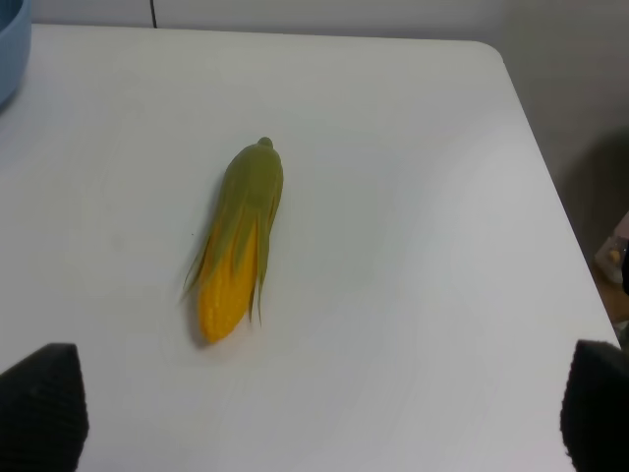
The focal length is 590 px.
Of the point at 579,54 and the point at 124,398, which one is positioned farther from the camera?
the point at 579,54

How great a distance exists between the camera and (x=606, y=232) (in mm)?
1086

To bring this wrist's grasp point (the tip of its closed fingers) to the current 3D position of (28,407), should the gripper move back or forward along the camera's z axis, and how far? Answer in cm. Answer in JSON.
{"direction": "back", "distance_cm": 2.3}

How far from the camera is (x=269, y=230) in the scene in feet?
1.481

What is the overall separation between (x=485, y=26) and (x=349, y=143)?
0.265 m

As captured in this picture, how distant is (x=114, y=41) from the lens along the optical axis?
25.21 inches

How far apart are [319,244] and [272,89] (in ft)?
0.678

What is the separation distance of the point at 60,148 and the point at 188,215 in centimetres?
14.0

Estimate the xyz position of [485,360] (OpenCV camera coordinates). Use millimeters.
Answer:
(123, 85, 423)

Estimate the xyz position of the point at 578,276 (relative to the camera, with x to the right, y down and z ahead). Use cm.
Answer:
(21.3, 2.9, 47.7)

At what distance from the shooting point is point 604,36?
0.727 metres

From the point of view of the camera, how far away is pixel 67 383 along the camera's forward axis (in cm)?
11.1

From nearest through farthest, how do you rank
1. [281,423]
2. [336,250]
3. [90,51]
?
[281,423], [336,250], [90,51]

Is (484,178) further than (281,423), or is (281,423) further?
(484,178)

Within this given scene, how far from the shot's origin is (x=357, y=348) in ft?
1.386

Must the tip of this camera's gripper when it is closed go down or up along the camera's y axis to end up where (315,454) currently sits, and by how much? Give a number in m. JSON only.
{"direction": "down", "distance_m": 0.103}

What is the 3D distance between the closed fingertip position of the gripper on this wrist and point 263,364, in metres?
0.297

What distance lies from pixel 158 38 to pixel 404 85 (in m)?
0.271

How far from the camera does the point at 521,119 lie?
603 mm

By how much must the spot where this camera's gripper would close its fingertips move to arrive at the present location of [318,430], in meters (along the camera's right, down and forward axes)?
(0.000, 0.092, 0.262)

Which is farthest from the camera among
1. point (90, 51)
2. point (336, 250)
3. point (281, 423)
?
point (90, 51)

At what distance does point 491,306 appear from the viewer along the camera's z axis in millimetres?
454

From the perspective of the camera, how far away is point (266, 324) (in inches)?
16.92

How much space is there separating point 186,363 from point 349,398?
113mm

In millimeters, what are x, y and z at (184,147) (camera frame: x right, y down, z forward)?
(-117, -85, 543)

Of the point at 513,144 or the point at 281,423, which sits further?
the point at 513,144

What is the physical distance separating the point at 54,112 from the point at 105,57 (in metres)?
0.097
